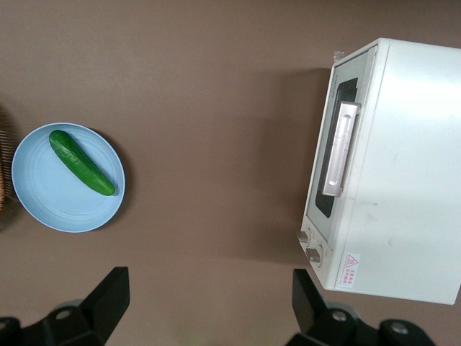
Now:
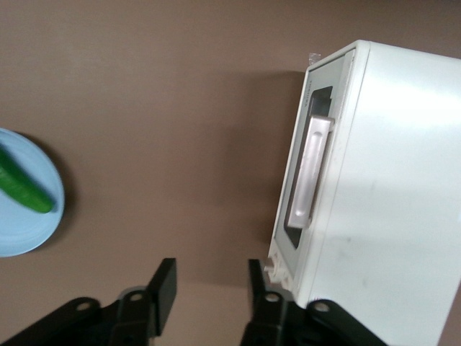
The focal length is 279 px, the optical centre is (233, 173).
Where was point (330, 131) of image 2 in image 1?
[358, 114]
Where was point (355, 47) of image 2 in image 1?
[377, 44]
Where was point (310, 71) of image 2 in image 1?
[335, 66]
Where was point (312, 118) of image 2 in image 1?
[342, 103]
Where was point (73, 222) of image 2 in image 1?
[131, 204]
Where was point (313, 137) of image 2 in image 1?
[343, 119]
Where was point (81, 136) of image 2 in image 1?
[138, 130]
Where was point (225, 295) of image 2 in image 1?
[262, 269]
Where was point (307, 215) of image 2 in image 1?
[339, 185]
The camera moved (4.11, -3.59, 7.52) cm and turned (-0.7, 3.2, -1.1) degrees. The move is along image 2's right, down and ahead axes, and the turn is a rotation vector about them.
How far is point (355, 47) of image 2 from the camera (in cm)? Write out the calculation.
In image 1: (377, 44)
Lens distortion: small
With the camera's turn undone = (377, 44) rotated by (0.7, -3.2, 1.1) degrees = (361, 46)
Shift in x = 361 - 355 = 6 px, too small to triangulate
Depth: about 28.9 cm
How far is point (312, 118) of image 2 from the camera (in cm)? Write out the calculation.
In image 1: (342, 103)
Lens distortion: small
With the camera's turn undone = (342, 103) rotated by (0.7, -3.2, 1.1) degrees = (326, 103)
Shift in y = 103 - 118 = -15 px
Pixels from centre = 103 - 173 = -70 px
Depth = (focal length * move down - pixels from centre * move ahead) / shift = (279 * (-3.59) - (-70) * 7.52) / (-15) = (-1001.61 - (-526.4)) / (-15) = -475.21 / (-15) = 31.7 cm
